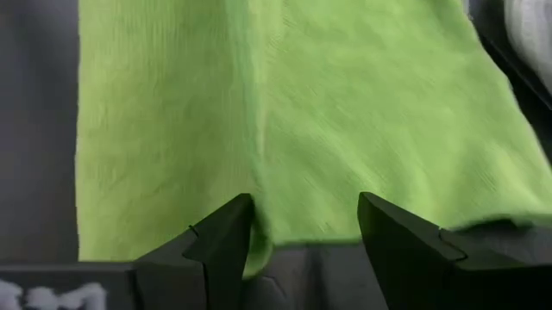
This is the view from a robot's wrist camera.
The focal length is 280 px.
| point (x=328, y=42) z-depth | 18.4 cm |
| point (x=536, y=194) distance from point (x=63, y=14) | 34.4 cm |
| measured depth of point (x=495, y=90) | 18.8 cm |
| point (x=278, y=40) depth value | 17.5 cm |
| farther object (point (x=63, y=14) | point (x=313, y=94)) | point (x=63, y=14) |
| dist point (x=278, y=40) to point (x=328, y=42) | 3.5 cm |
